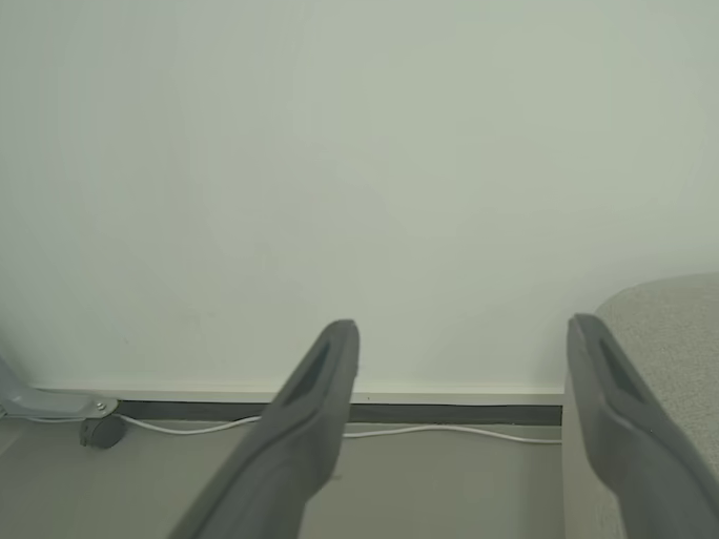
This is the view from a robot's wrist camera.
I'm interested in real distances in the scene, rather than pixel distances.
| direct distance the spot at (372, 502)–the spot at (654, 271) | 46.8 centimetres |
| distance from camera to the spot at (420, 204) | 61.7 centimetres |
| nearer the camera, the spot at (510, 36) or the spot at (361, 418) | the spot at (510, 36) |
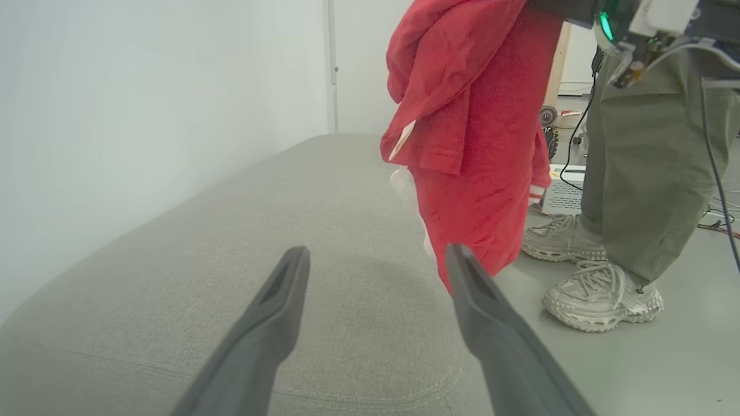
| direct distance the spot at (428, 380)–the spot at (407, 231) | 21.5 centimetres |
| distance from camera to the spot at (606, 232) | 68.0 centimetres |
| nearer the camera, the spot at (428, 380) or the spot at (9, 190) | the spot at (428, 380) |
